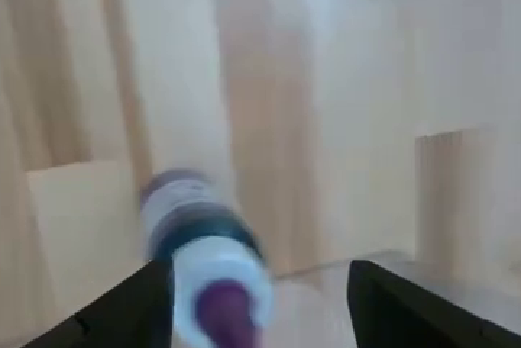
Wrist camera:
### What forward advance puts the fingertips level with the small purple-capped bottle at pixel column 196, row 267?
Close to 0.7 cm.

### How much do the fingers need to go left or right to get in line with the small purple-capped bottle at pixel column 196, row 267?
That's 1.6 cm to the left.

